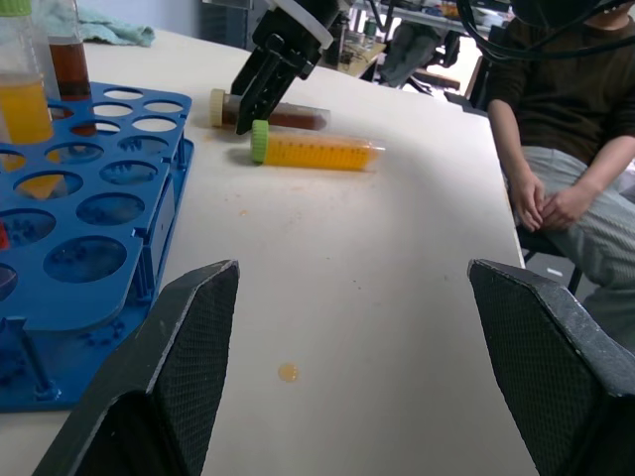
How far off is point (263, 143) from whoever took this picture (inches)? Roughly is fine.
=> 13 inches
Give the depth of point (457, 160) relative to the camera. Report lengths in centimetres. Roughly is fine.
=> 43 centimetres
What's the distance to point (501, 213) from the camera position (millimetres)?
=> 341 millimetres
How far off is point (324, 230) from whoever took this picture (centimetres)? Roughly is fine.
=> 28 centimetres
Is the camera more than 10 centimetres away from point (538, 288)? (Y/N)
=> N
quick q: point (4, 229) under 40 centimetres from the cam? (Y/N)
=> Y
